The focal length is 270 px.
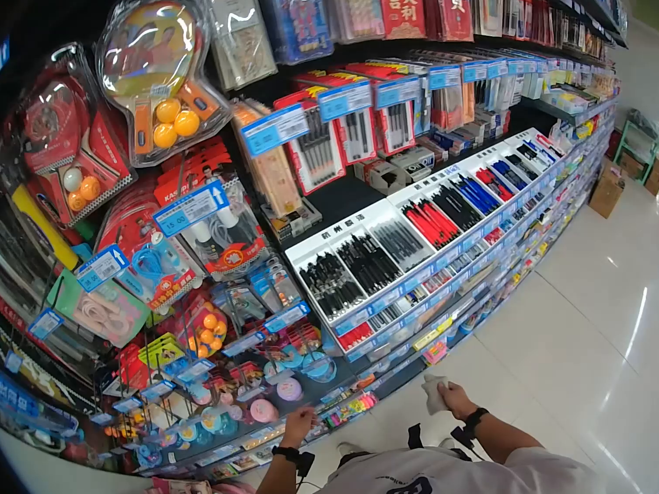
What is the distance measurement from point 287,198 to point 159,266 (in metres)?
0.295

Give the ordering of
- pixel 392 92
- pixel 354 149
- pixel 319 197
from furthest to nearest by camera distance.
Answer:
pixel 319 197, pixel 354 149, pixel 392 92

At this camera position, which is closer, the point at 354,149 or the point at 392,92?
the point at 392,92

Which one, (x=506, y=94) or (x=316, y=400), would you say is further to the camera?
(x=316, y=400)

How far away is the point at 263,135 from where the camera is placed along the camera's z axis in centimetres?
29.6

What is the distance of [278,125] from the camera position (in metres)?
0.297

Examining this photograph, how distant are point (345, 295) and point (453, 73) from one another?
1.639 feet

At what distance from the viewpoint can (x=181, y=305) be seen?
610mm

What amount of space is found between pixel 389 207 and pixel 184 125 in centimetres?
52.5

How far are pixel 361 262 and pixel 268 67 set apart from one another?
44.7 centimetres

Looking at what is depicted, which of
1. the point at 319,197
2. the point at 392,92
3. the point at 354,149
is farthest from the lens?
the point at 319,197

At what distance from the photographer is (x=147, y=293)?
46.5cm

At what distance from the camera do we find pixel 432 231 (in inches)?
24.63

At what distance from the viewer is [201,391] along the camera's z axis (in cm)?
79.5

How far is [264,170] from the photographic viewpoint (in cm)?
44.8

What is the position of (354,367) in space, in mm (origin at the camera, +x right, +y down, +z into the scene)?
(84, 438, 900)

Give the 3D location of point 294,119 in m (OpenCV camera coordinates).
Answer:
(-0.046, -0.155, 0.300)

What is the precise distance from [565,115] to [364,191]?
997 mm

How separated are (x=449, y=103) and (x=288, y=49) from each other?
1.381ft

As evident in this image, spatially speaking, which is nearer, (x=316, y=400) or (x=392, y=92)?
(x=392, y=92)

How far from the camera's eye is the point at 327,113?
1.032 feet

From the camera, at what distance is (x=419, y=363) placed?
4.252 feet

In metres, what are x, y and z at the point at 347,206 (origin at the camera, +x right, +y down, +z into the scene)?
(0.057, -0.127, 0.834)
